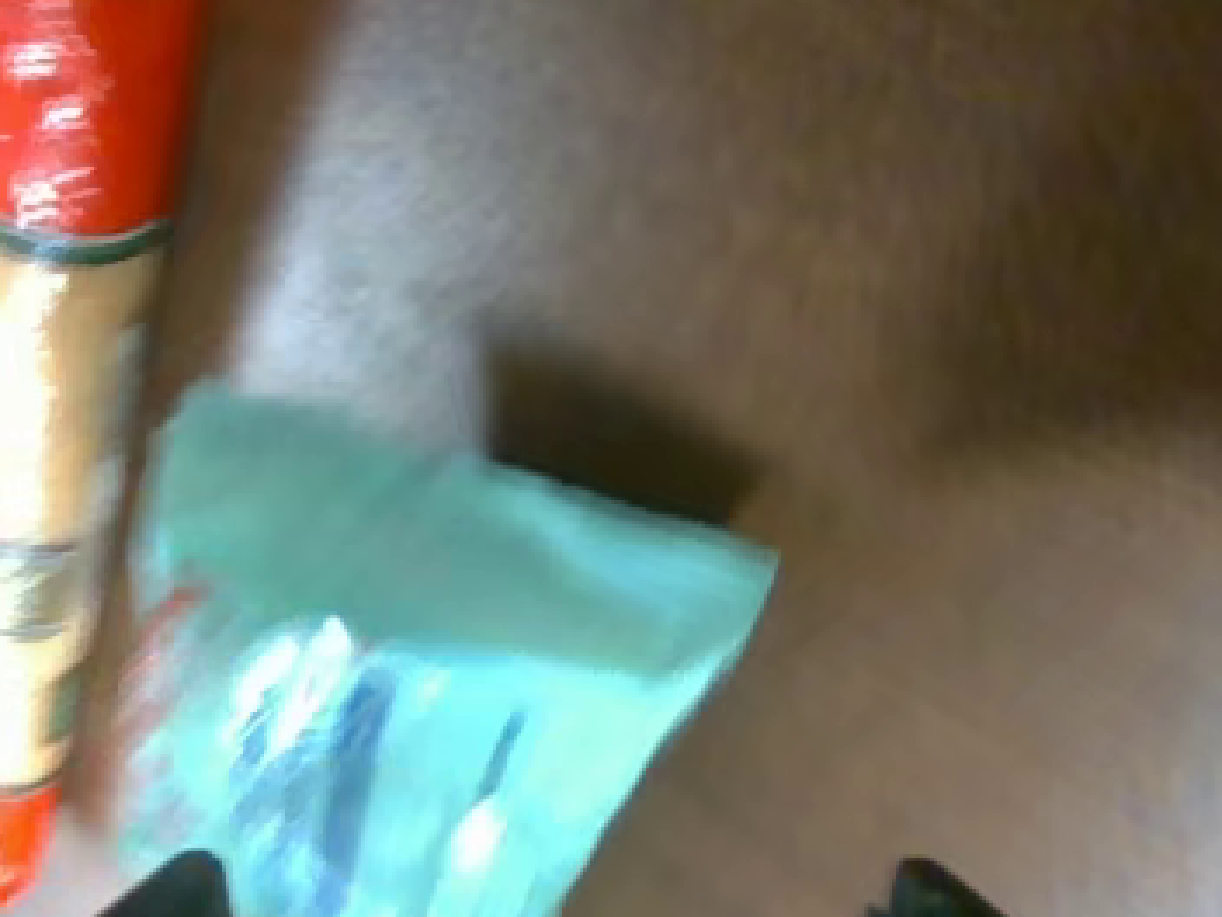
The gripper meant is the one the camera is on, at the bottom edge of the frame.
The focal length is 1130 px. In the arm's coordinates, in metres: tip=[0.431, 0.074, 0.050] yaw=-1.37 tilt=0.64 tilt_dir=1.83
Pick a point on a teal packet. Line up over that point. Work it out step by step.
Teal packet: pixel (442, 630)
Spot straight below the gripper: (838, 619)
Offset right in the image ≈ -0.032 m
Offset up in the image ≈ 0.004 m
Image right, in the arm's axes = (cos(yaw), sin(yaw)) = (cos(-1.37), sin(-1.37)) = (0.199, -0.980)
Image up, in the arm's axes = (-sin(yaw), cos(yaw)) = (0.980, 0.199)
Move = offset right × image right + offset up × image up = -0.032 × (0.199, -0.980) + 0.004 × (0.980, 0.199) = (-0.002, 0.032) m
Goal = tip + move = (0.431, 0.074) + (-0.002, 0.032) = (0.429, 0.106) m
Length of the move = √((-0.002)² + 0.032²) = 0.032 m
Lined up to begin with (within 0.02 m)? 0.032 ≥ 0.02, so no
